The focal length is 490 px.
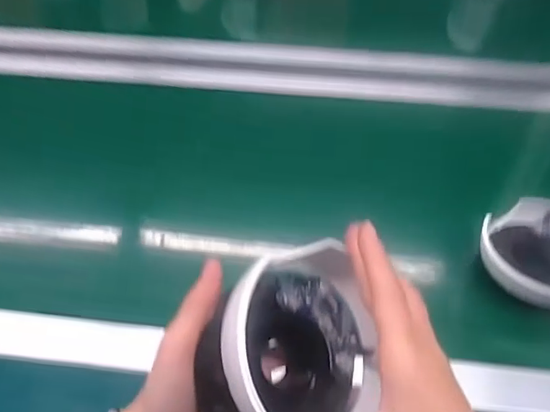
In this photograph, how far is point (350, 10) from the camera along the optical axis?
1207 mm

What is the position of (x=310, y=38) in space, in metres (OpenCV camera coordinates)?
(0.087, -0.410, 1.241)

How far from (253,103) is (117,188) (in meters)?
0.370

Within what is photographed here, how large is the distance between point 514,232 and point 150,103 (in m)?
0.859

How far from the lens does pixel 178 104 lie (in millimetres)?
1143

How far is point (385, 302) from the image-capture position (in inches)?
9.45

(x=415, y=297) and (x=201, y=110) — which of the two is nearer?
(x=415, y=297)

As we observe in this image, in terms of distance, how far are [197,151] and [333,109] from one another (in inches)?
13.09

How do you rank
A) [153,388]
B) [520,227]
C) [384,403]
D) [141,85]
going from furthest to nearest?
[141,85], [520,227], [153,388], [384,403]

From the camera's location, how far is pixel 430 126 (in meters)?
1.121

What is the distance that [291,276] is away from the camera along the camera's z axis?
0.970 ft

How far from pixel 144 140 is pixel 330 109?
0.433m

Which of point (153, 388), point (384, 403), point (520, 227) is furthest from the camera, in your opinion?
point (520, 227)

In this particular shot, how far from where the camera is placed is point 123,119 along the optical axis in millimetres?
1126

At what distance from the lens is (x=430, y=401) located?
223 mm

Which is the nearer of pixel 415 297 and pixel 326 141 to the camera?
pixel 415 297

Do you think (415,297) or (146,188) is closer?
(415,297)

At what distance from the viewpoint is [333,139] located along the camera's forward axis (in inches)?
46.36

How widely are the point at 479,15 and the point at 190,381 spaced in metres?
1.009

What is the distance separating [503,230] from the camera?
51.8cm

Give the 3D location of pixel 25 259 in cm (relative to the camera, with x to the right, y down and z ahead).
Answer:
(-45.5, 9.9, 89.5)

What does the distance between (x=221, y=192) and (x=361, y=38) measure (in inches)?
20.05

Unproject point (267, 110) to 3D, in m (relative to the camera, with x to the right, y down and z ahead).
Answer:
(-0.017, -0.220, 1.162)
